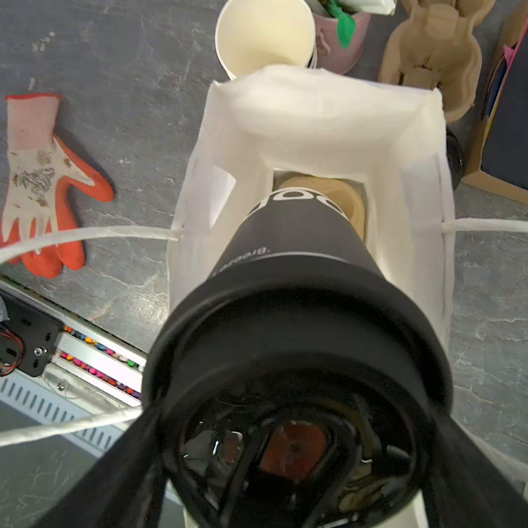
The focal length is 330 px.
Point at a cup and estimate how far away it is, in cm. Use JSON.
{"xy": [264, 33], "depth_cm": 30.3}
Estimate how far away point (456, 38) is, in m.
0.38
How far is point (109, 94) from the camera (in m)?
0.45
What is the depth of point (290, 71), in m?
0.17
